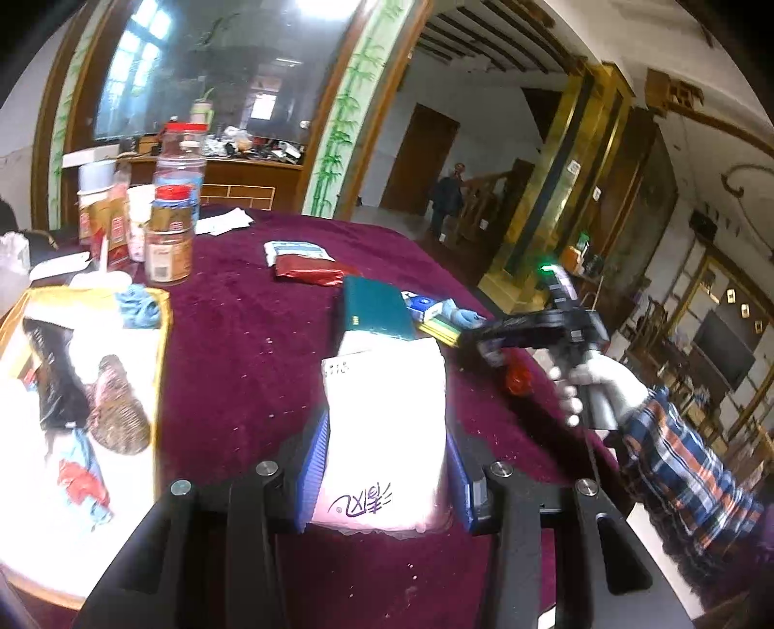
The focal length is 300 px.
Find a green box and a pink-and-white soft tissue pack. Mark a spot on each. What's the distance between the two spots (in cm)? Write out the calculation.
Green box: at (375, 310), depth ≈ 35.7 cm
Pink-and-white soft tissue pack: at (384, 431), depth ≈ 10.8 cm
Difference in the image plane ≈ 6.5 cm
Depth difference = 35.7 − 10.8 = 24.9 cm
Total distance = √(difference in the image plane² + depth difference²) = √(6.5² + 24.9²) = 25.7 cm
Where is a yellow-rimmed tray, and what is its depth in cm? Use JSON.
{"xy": [162, 349], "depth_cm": 21.0}
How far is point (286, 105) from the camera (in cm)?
99.4
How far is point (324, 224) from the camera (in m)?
0.733
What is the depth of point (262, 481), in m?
0.070
